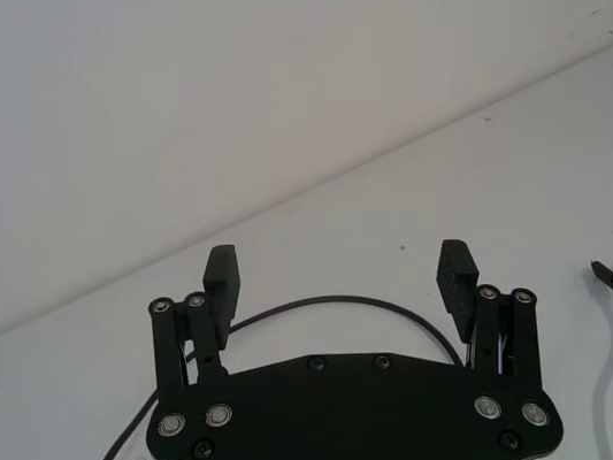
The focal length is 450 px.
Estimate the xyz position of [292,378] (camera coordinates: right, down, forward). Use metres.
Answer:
(-0.003, 0.037, 0.111)

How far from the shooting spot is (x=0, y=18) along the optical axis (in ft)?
1.11

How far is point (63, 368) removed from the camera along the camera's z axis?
1.230 feet

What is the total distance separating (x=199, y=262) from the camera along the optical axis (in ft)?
1.51

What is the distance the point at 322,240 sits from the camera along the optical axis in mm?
445

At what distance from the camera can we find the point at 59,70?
1.214ft

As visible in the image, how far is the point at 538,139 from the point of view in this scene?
55.2 centimetres

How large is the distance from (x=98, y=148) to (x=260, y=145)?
6.43 inches

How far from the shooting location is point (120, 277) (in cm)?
45.6

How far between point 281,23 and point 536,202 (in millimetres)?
318

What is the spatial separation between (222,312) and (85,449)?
0.750 feet

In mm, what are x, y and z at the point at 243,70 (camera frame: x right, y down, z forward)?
(-63, -160, 458)

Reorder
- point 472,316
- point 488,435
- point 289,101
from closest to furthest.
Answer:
point 488,435, point 472,316, point 289,101

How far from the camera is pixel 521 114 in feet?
2.06

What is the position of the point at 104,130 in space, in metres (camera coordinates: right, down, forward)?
(-0.178, -0.087, 0.403)

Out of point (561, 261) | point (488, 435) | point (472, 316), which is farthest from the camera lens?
point (561, 261)

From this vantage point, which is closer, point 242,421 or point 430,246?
point 242,421

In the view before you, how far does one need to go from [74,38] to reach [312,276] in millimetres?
276

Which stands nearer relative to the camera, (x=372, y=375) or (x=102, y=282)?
(x=372, y=375)

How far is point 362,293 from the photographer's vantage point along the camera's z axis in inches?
14.63

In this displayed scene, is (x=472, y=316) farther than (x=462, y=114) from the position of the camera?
No

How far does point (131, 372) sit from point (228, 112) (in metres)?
0.26

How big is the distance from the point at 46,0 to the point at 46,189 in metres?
0.15
